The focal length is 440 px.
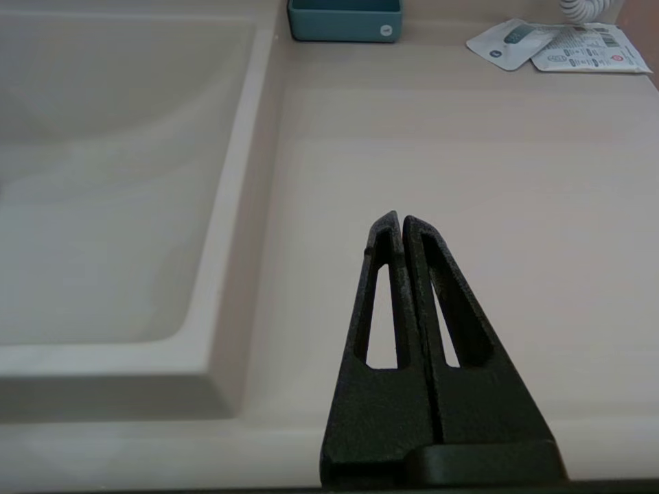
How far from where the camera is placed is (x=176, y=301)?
32.5 centimetres

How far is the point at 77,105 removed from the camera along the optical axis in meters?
0.45

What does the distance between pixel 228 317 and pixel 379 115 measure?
0.792ft

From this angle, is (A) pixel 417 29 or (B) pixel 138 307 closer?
(B) pixel 138 307

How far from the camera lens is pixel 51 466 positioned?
0.779 ft

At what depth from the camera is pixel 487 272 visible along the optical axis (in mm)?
290

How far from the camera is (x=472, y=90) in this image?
41.2cm

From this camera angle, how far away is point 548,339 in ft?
0.84

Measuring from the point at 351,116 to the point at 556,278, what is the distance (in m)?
0.22

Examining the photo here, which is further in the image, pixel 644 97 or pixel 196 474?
pixel 644 97

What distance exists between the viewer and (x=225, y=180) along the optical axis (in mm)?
286

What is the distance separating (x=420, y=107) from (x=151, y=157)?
25.9 cm

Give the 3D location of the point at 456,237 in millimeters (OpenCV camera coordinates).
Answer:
(92, -7, 310)

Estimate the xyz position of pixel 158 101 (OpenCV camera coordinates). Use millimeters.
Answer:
(-164, -140, 439)

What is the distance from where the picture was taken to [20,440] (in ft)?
0.81

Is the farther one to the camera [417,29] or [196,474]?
[417,29]

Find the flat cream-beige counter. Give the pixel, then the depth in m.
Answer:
(515, 205), 0.324 m

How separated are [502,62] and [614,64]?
4.55 inches
